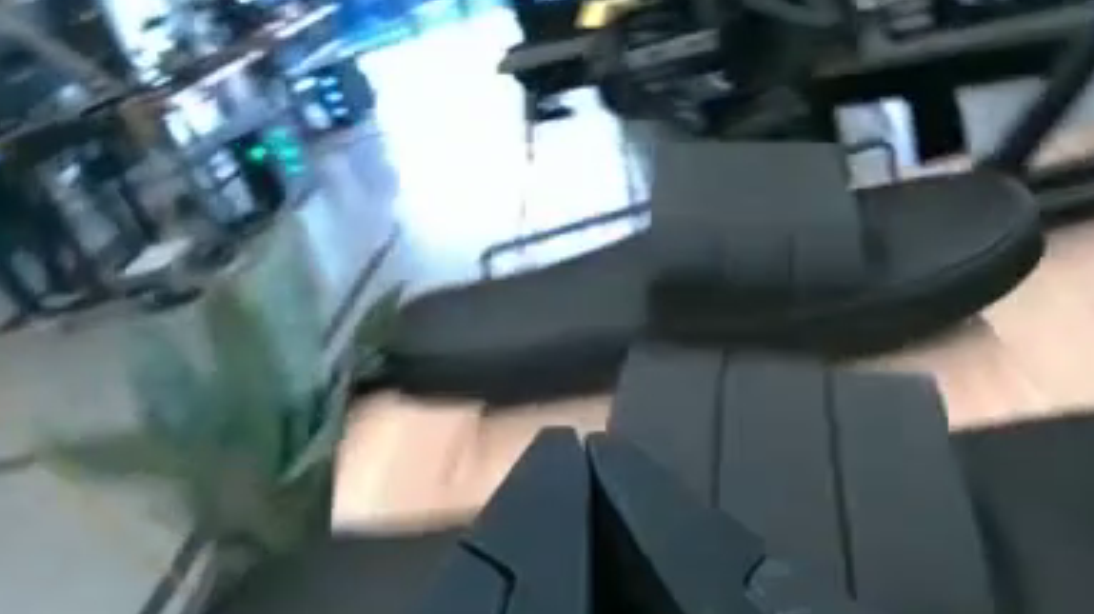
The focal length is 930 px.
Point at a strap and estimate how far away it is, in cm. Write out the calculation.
Location: (755, 232)
Endpoints: (652, 225), (861, 225)
Span in the image = 861 - 652 = 209 px
Actual span ~ 7.3 cm
Depth = focal length * actual span / span in the image = 930 * 7.3 / 209 = 32.5 cm
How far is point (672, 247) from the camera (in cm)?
33.7
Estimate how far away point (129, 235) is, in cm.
418.1
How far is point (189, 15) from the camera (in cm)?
472.0
